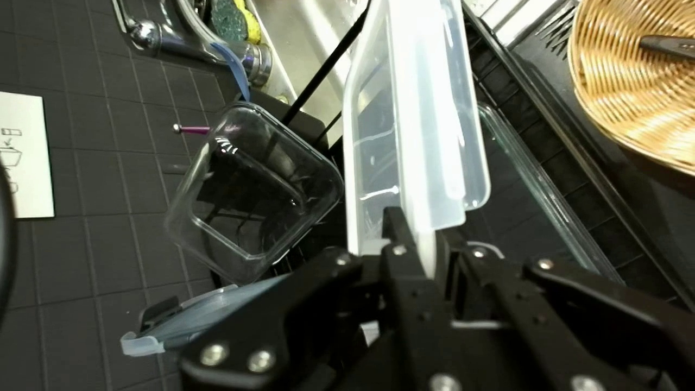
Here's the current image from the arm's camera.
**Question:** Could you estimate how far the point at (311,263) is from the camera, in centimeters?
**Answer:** 11.9 centimeters from the camera.

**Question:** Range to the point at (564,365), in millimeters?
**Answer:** I'd estimate 74 millimeters.

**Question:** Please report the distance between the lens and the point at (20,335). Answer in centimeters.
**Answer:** 36.5 centimeters, roughly.

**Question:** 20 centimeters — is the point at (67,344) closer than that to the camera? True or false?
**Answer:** false

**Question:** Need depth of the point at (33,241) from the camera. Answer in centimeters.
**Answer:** Roughly 41.4 centimeters.

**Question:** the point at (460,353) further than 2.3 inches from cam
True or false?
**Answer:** true

